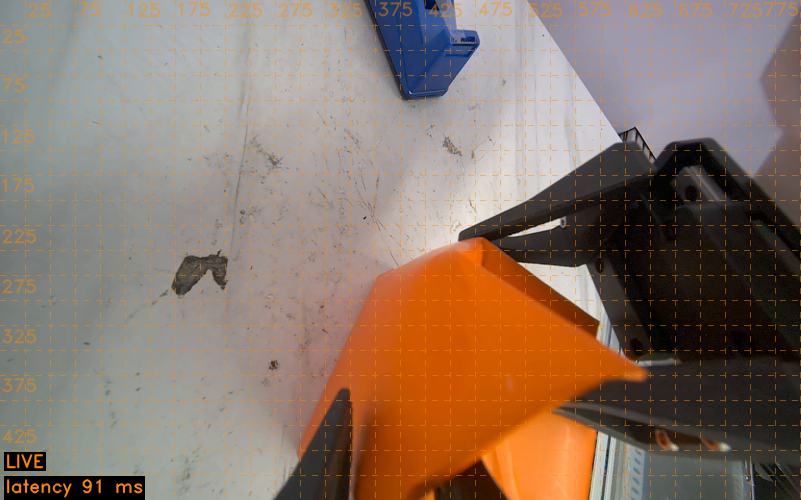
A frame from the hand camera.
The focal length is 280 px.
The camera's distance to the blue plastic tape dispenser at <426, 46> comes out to ten inches.
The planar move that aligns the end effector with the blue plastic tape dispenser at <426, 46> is one inch right and five inches up.
